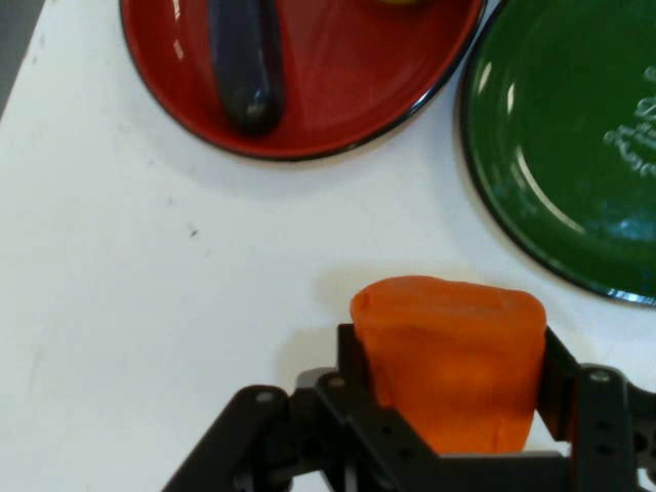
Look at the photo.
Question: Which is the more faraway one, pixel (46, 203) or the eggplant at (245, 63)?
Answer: Pixel (46, 203), I'd say.

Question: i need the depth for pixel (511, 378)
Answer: It's 16cm away.

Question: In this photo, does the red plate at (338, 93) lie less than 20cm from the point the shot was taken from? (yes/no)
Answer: no

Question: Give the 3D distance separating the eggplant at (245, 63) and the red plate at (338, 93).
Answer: My estimate is 6cm.

